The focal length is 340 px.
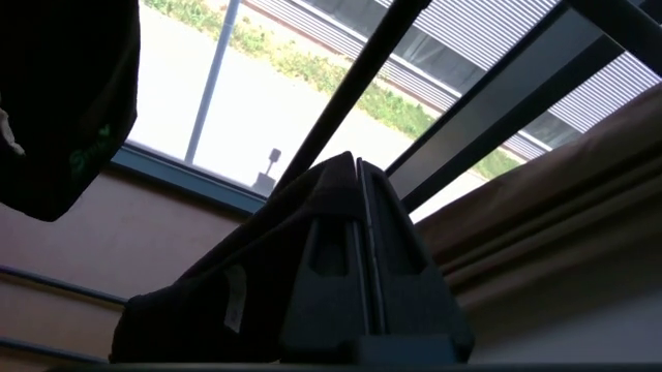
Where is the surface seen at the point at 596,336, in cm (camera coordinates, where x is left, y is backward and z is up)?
(-63.9, -79.1, -35.0)

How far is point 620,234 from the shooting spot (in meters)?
0.797

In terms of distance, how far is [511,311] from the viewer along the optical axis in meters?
0.980

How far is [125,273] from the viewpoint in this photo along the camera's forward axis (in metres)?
1.039

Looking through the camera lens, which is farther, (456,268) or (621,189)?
(456,268)

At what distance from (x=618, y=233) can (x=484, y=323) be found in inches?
17.65

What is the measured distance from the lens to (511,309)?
0.981 metres

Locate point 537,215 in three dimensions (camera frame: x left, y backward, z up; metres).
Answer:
(-0.555, -0.884, -0.069)

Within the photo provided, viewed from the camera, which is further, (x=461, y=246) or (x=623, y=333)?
(x=461, y=246)

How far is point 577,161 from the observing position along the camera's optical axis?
0.757 metres

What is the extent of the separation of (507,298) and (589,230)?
0.972 feet

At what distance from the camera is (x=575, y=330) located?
32.69 inches

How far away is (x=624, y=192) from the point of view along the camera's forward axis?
2.449ft

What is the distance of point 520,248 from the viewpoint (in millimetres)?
946

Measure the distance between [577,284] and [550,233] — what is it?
0.466 ft

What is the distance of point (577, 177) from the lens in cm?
76.8

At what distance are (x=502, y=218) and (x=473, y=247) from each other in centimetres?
16.6

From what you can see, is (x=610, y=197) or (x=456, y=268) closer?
(x=610, y=197)

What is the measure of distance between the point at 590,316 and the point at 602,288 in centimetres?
7.5

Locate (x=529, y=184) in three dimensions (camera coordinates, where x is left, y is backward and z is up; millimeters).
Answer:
(-504, -837, 13)

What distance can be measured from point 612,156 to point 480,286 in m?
0.529
